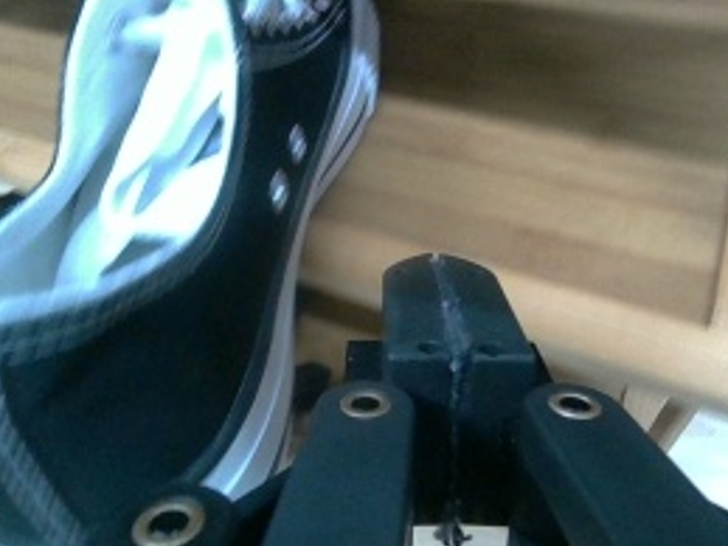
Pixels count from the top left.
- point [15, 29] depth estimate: 315 millimetres
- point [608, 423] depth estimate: 70 millimetres
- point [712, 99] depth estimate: 218 millimetres
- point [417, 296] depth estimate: 99 millimetres
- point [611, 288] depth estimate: 175 millimetres
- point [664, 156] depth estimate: 204 millimetres
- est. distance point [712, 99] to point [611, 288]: 96 millimetres
